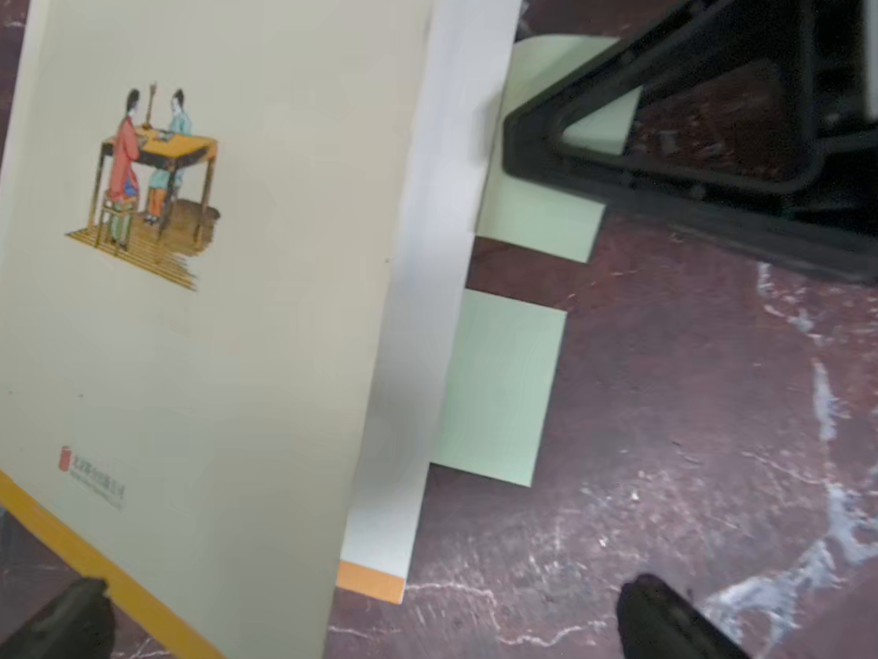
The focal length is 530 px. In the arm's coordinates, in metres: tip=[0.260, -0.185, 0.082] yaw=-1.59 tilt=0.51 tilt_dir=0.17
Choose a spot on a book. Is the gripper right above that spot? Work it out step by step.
Book: at (226, 125)
Going straight down, the gripper lands at: (387, 476)
Offset right in the picture ≈ -0.039 m
Offset up in the picture ≈ 0.092 m
Picture right, in the arm's axes = (cos(yaw), sin(yaw)) = (cos(-1.59), sin(-1.59)) = (-0.019, -1.000)
Picture up, in the arm's axes = (-sin(yaw), cos(yaw)) = (1.000, -0.019)
Move = offset right * picture right + offset up * picture up = -0.039 * (-0.019, -1.000) + 0.092 * (1.000, -0.019) = (0.093, 0.037) m
New position = tip + move = (0.260, -0.185) + (0.093, 0.037) = (0.353, -0.148) m
Distance to move = sqrt(0.093^2 + 0.037^2) = 0.100 m
Lined up (within 0.02 m)? 0.100 >= 0.02, so no
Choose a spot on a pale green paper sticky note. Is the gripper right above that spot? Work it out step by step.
Pale green paper sticky note: at (509, 334)
Going straight down, the gripper lands at: (387, 476)
Offset right in the picture ≈ 0.037 m
Offset up in the picture ≈ 0.042 m
Picture right, in the arm's axes = (cos(yaw), sin(yaw)) = (cos(-1.59), sin(-1.59)) = (-0.019, -1.000)
Picture up, in the arm's axes = (-sin(yaw), cos(yaw)) = (1.000, -0.019)
Move = offset right * picture right + offset up * picture up = 0.037 * (-0.019, -1.000) + 0.042 * (1.000, -0.019) = (0.041, -0.038) m
New position = tip + move = (0.260, -0.185) + (0.041, -0.038) = (0.301, -0.223) m
Distance to move = sqrt(0.041^2 + (-0.038)^2) = 0.056 m
Lined up (within 0.02 m)? 0.056 >= 0.02, so no
